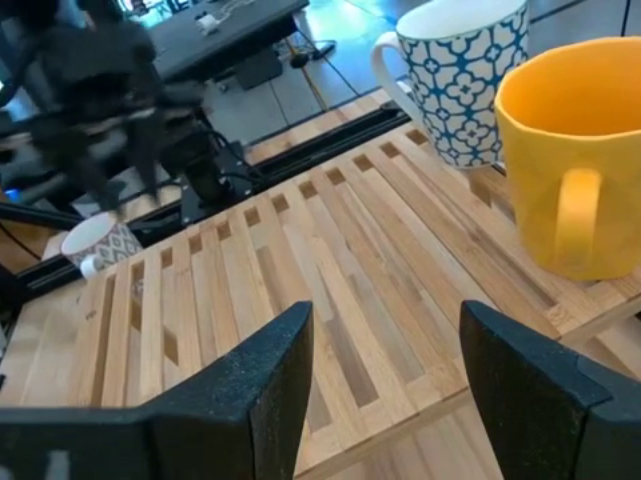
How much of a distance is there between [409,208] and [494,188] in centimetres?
6.2

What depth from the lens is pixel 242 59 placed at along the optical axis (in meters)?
1.000

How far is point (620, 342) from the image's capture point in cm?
35.0

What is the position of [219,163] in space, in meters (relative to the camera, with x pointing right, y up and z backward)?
(-0.171, 0.131, -0.753)

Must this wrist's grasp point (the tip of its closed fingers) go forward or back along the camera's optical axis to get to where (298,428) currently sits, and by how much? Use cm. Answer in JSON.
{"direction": "back", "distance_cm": 1.9}

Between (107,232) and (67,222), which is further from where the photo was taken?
(67,222)

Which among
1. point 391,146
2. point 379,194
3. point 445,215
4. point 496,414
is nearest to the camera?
point 496,414

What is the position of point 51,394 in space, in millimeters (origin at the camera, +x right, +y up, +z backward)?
(-343, -198, -572)

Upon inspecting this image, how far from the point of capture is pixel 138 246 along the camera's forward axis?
64.8 cm

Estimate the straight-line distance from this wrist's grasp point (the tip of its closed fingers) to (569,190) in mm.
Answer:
110

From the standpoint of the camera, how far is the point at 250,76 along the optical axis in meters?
3.427

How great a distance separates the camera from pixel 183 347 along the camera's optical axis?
0.293 m

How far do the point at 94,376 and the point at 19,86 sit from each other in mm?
214

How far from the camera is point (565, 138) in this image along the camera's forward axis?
0.164 meters

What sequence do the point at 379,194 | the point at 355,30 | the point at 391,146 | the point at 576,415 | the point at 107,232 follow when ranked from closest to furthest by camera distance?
the point at 576,415
the point at 379,194
the point at 391,146
the point at 107,232
the point at 355,30

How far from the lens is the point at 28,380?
0.608 meters

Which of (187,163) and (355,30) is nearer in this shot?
(187,163)

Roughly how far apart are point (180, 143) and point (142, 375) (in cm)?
43.1

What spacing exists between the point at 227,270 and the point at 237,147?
1.703ft

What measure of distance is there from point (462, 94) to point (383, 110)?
1.607 feet

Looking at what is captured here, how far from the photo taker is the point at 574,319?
0.215 metres

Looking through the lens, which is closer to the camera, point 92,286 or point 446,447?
point 446,447

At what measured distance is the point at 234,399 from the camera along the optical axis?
0.061m

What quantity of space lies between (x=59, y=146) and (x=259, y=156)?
1.650ft

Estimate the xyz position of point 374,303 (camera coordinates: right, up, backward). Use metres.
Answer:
(0.034, -0.040, -0.270)

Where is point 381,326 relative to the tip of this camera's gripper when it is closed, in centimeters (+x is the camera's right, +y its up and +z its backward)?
(1.8, -3.2, -14.8)

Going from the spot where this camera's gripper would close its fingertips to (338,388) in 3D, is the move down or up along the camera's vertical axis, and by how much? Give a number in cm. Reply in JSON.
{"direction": "down", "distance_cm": 6.2}
